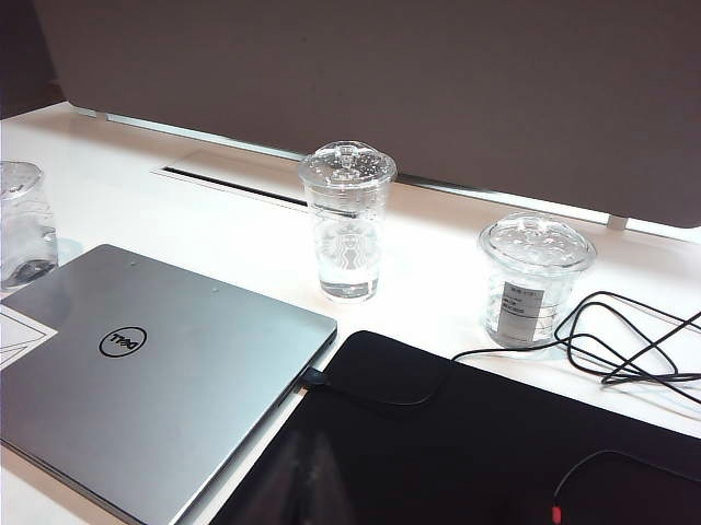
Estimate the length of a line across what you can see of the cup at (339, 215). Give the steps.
Actual size ≈ 16.3 cm
Edges: (326, 294), (352, 142)
Size in the image = sqrt((352 - 326)^2 + (294 - 142)^2) = 154 px
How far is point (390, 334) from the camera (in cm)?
49.4
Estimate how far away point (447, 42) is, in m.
0.647
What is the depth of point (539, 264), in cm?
40.6
